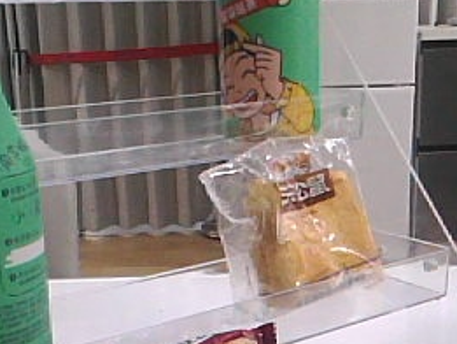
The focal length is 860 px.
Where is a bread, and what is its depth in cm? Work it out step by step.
Position in the image: (303, 223)
Opposite edges: (221, 235), (359, 191)
Apparent size = sqrt((359 - 221)^2 + (235 - 191)^2) = 145 px
True size: about 9.2 cm
Depth = focal length * true size / apparent size = 860 * 9.2 / 145 = 54.6 cm
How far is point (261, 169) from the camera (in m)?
0.512
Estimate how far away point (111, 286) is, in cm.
90.6
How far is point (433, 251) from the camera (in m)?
0.550
